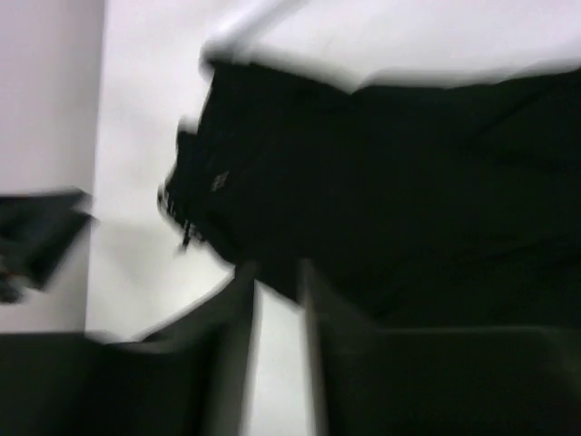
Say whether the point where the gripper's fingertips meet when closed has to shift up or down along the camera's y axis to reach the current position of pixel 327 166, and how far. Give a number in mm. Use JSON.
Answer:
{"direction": "up", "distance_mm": 77}

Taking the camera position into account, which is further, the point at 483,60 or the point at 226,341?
the point at 483,60

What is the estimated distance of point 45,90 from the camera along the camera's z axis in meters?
0.62

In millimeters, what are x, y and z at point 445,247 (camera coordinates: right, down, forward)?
(136, 24, 317)

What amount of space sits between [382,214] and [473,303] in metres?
0.11

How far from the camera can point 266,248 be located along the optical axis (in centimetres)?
42.6

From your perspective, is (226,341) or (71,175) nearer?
(226,341)

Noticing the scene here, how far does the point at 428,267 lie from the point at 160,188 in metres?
0.40

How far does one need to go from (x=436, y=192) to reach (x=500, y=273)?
0.09 m

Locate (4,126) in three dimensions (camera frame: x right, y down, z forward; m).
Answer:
(-0.464, -0.152, 0.573)

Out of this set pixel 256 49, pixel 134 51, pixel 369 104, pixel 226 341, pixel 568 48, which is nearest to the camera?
pixel 226 341

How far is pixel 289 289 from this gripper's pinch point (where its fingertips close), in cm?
26.6

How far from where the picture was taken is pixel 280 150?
419 millimetres

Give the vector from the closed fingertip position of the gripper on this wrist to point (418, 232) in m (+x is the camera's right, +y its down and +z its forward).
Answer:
(0.121, -0.009, 0.179)

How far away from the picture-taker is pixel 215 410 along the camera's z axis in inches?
2.93

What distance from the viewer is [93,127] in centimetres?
69.2

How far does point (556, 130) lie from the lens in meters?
0.28

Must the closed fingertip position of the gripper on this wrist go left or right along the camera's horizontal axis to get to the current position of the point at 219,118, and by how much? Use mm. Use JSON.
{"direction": "left", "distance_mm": 92}

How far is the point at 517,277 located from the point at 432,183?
104 mm

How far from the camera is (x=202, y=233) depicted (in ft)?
1.60

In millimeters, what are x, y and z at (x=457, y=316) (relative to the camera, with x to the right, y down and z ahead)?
(144, 84, 312)

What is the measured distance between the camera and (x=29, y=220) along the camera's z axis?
0.965 ft

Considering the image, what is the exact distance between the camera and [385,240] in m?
0.35

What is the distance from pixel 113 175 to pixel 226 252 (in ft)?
0.96

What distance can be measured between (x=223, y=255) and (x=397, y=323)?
0.23 m

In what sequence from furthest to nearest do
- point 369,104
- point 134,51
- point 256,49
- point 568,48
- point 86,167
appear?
point 86,167 > point 134,51 > point 256,49 > point 369,104 > point 568,48

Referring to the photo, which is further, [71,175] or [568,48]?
[71,175]
